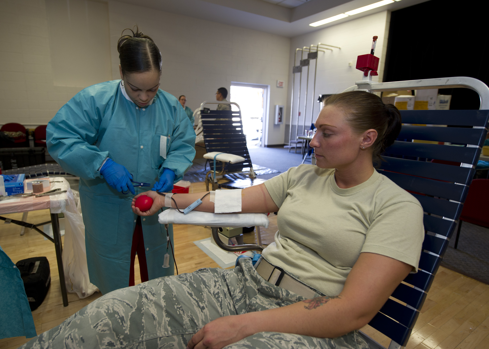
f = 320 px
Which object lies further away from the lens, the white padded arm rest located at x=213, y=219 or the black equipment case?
the black equipment case
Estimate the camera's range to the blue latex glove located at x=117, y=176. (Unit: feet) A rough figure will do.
about 4 feet
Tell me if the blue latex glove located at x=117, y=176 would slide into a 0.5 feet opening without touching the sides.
yes
